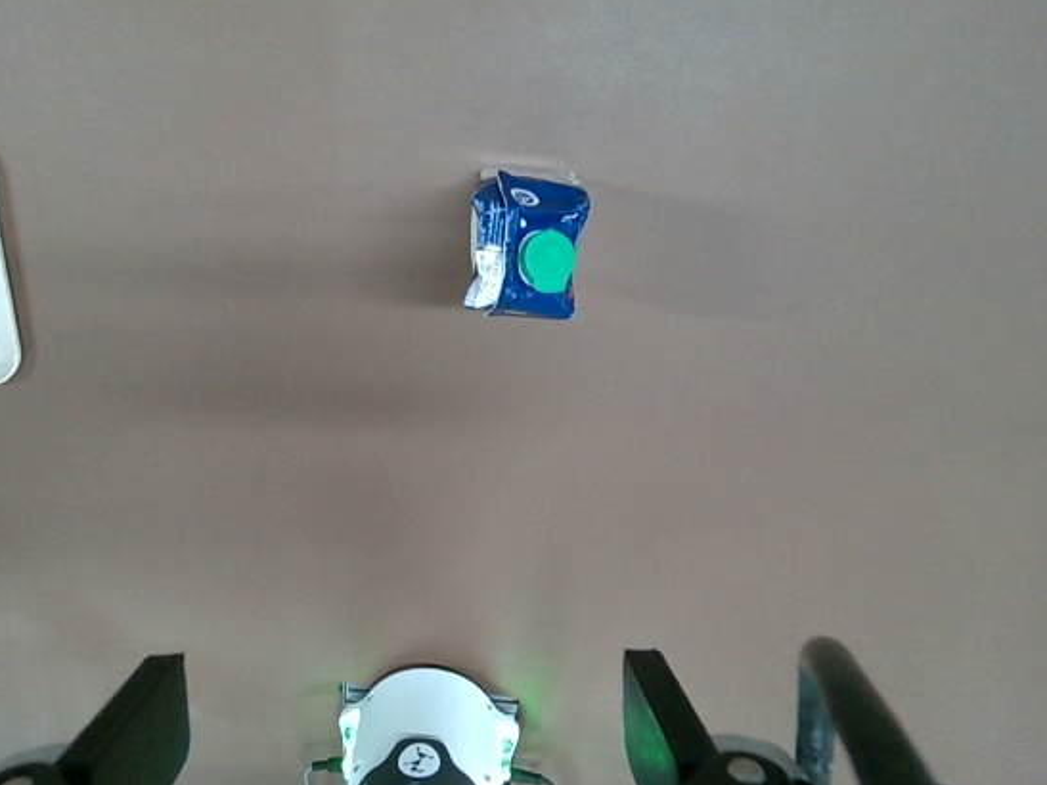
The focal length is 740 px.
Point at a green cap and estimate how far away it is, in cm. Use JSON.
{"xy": [546, 255], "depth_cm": 41.6}
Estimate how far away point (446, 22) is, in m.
0.566
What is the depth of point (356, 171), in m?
0.606
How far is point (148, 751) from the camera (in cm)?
13.0
